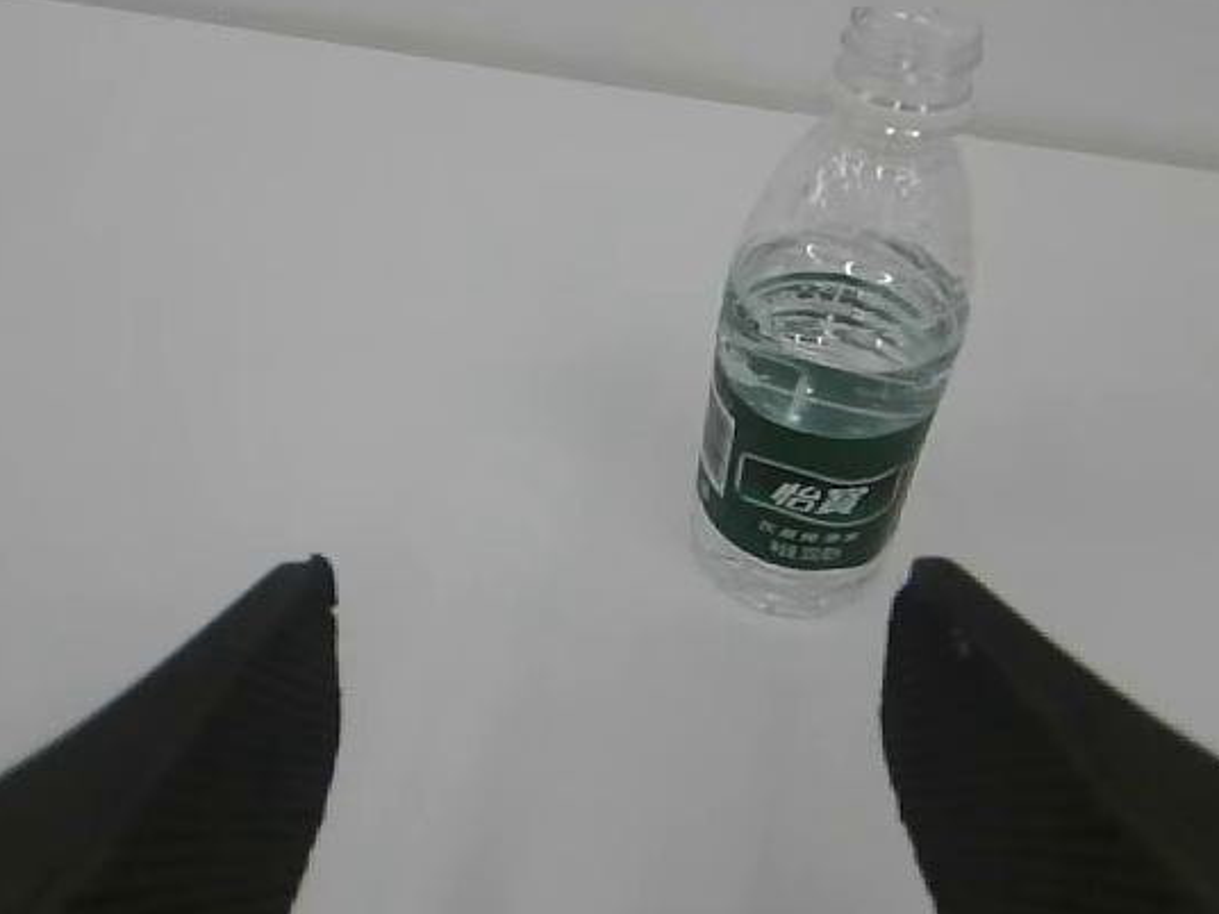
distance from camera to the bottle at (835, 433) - 274 mm.
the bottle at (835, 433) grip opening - 58 mm.
